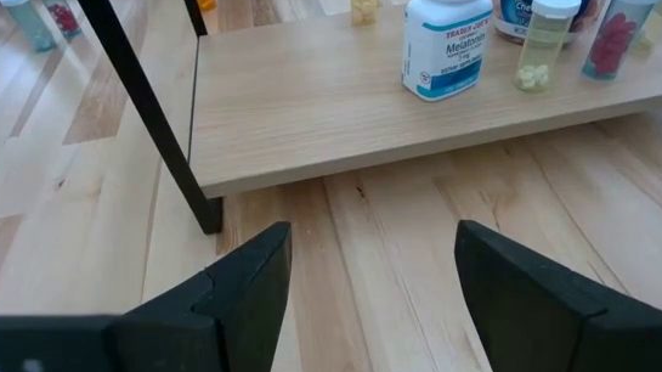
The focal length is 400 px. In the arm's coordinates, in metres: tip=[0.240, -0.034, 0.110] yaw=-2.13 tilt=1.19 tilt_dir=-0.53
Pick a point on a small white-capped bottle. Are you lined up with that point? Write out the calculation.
Small white-capped bottle: pixel (448, 12)
Going straight down, the gripper lands: below the picture
Error right in the picture ≈ 0.051 m
Error up in the picture ≈ 0.168 m
Picture right, in the arm's axes = (cos(yaw), sin(yaw)) = (cos(-2.13), sin(-2.13)) = (-0.531, -0.848)
Picture up, in the arm's axes = (-sin(yaw), cos(yaw)) = (0.848, -0.531)
Move = error right × picture right + error up × picture up = 0.051 × (-0.531, -0.848) + 0.168 × (0.848, -0.531) = (0.115, -0.132) m
Goal = tip + move = (0.240, -0.034) + (0.115, -0.132) = (0.355, -0.166) m
Distance to move = √(0.115² + (-0.132)²) = 0.175 m
Lined up (within 0.02 m)? 0.175 ≥ 0.02, so no
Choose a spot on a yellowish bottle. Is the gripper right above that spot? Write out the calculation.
Yellowish bottle: pixel (362, 18)
Going straight down, the gripper lands: below the picture
Error right in the picture ≈ 0.002 m
Error up in the picture ≈ 0.294 m
Picture right, in the arm's axes = (cos(yaw), sin(yaw)) = (cos(-2.13), sin(-2.13)) = (-0.531, -0.848)
Picture up, in the arm's axes = (-sin(yaw), cos(yaw)) = (0.848, -0.531)
Move = error right × picture right + error up × picture up = 0.002 × (-0.531, -0.848) + 0.294 × (0.848, -0.531) = (0.248, -0.158) m
Goal = tip + move = (0.240, -0.034) + (0.248, -0.158) = (0.488, -0.192) m
Distance to move = √(0.248² + (-0.158)²) = 0.294 m
Lined up (within 0.02 m)? 0.294 ≥ 0.02, so no
